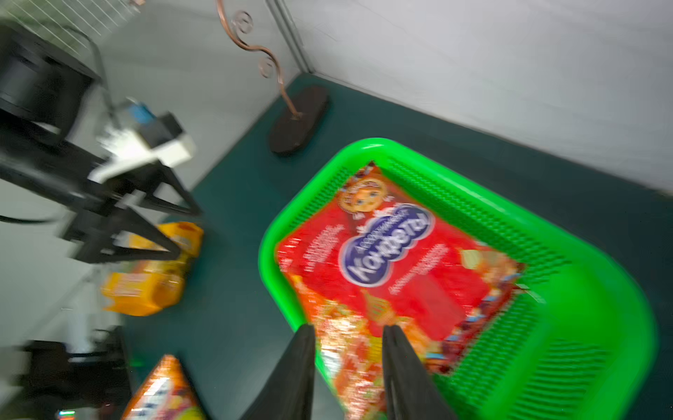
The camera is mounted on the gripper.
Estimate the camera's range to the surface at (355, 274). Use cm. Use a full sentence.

From the lens, the surface at (355, 274) is about 29.1 cm away.

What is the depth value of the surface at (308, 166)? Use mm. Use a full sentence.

The z-distance from the camera to the surface at (308, 166) is 539 mm.

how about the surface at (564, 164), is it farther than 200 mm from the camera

Yes

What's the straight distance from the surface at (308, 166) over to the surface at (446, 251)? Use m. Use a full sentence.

Taking depth into account, the surface at (308, 166) and the surface at (446, 251) are 0.357 m apart.

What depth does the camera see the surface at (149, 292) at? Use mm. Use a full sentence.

The depth of the surface at (149, 292) is 443 mm.

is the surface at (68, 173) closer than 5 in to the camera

No

